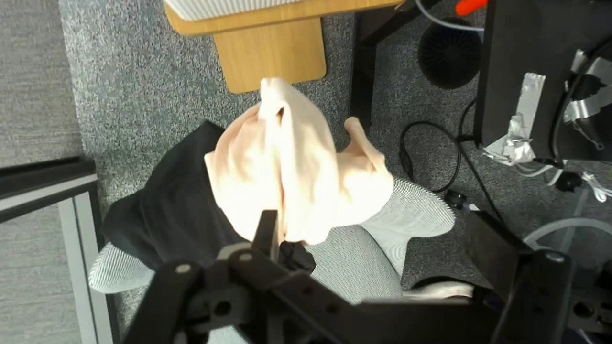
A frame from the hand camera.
The grey chair located at (354, 263) lies at roughly 67.4 centimeters from the camera.
With the spot at (289, 290) set to zero depth, the spot at (371, 106) sits at 111.1 centimeters.
The segment joining the spot at (185, 242) and the peach cloth located at (306, 176) has a length of 11.8 centimeters.
The straight-line distance between the black cloth located at (177, 202) and the grey chair located at (354, 263) is 44.8 centimeters.
A straight line from the spot at (205, 306) to the spot at (289, 290) would be 3.5 centimeters long.
